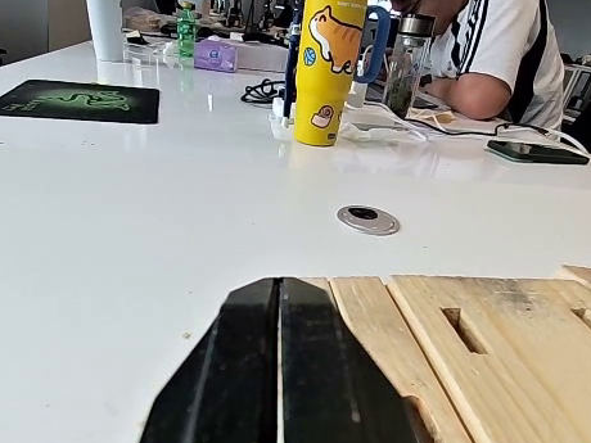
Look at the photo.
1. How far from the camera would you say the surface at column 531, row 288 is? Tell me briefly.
It's 0.255 m away.
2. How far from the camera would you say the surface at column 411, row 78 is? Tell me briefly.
It's 0.828 m away.
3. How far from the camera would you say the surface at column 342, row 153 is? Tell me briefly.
It's 0.576 m away.
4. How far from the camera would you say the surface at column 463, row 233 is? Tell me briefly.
It's 0.381 m away.
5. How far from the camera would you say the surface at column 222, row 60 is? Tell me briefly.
It's 1.184 m away.
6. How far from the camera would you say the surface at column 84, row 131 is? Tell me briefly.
It's 0.516 m away.
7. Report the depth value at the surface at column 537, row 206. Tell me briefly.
Estimated at 0.476 m.
